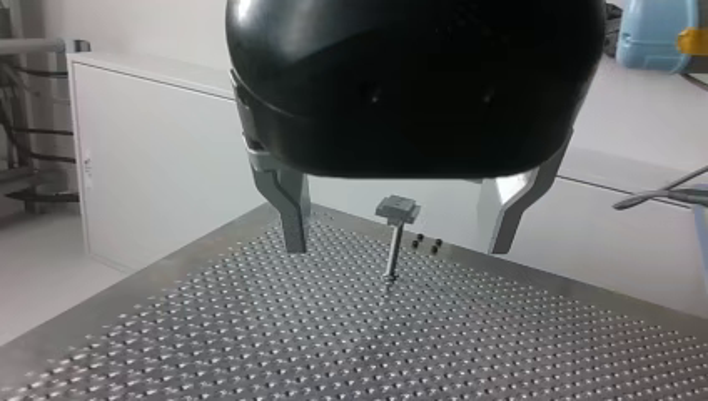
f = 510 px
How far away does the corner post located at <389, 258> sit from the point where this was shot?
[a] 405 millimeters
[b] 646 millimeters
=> b
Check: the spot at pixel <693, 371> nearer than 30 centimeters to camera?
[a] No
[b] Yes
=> a
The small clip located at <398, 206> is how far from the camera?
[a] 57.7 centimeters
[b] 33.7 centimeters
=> a
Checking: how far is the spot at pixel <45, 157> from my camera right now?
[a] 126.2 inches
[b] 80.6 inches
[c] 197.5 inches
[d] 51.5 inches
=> b
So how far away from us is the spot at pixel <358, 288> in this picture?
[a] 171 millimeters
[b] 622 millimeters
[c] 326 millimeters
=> b
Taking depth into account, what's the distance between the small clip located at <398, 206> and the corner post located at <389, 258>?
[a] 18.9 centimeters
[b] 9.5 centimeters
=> b
